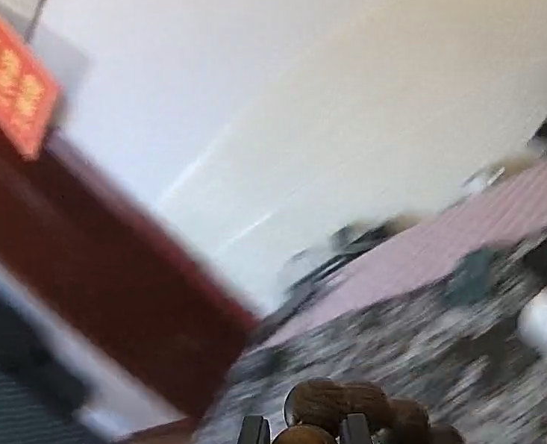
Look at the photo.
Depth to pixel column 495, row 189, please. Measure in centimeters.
Approx. 59.6 cm.

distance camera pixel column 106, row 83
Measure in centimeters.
Approx. 91.7 cm.

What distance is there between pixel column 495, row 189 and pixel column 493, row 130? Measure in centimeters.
Approx. 11.3 cm.

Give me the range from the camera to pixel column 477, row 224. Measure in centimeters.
Approx. 56.1 cm.

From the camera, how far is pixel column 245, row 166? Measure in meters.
Approx. 0.906 m.

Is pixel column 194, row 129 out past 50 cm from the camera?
Yes.

